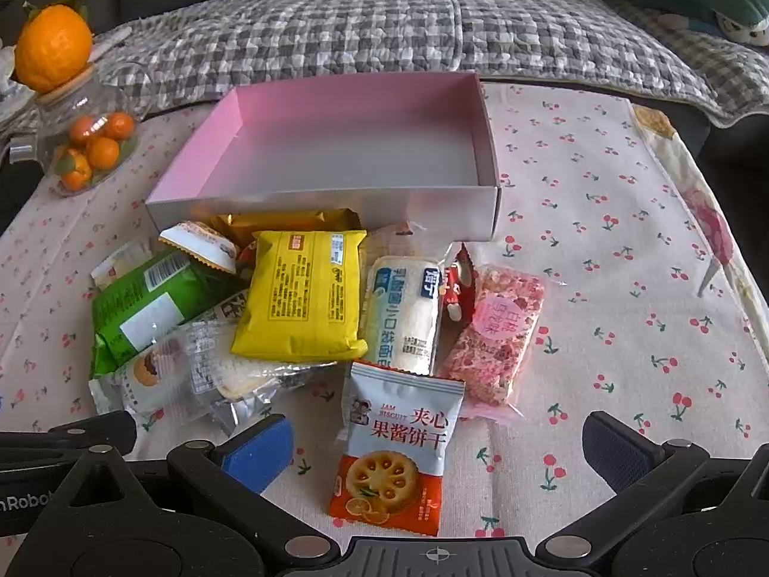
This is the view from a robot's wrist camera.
Looking at the yellow packet at (301, 313), how wide is it, in metres? Tell me briefly. Answer: Just about 0.055 m.
how far apart the pink packet at (486, 356) and the pink box at (386, 146)
Answer in metres. Tell me briefly. Answer: Approximately 0.241 m.
